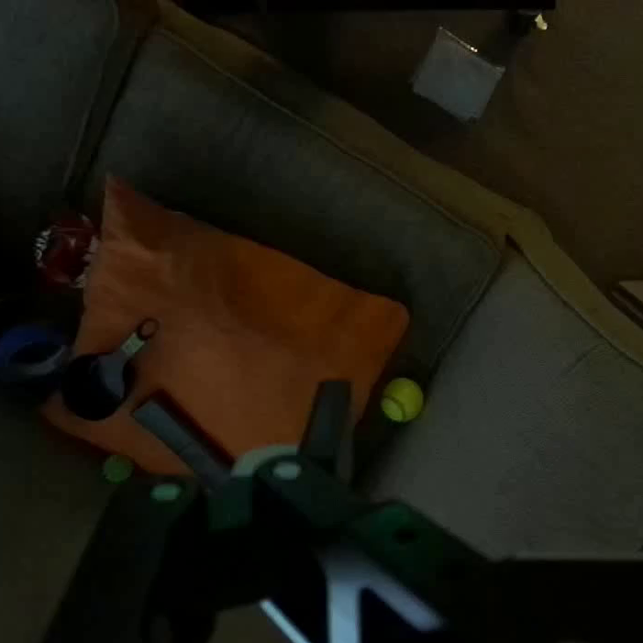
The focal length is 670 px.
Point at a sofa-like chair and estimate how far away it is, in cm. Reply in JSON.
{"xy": [307, 174], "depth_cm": 90.7}
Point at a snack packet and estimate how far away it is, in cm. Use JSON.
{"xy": [67, 249], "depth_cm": 88.2}
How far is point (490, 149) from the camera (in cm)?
151.7
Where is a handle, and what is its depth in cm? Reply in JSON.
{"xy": [135, 341], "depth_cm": 79.1}
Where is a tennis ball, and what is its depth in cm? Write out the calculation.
Position in the image: (402, 399)
Edges: (402, 377), (402, 423)
Size in the image = 423 − 377 = 46 px
Actual size ≈ 6.6 cm
Depth = focal length × actual size / size in the image = 670 × 6.6 / 46 = 96.1 cm
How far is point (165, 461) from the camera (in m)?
0.915
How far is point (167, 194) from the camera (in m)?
0.924
